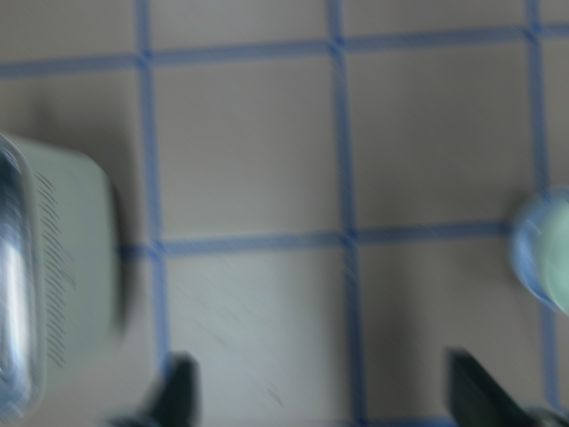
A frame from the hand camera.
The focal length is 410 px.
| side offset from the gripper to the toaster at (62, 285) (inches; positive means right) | -8.9 |
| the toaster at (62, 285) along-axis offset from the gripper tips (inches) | 8.9 |
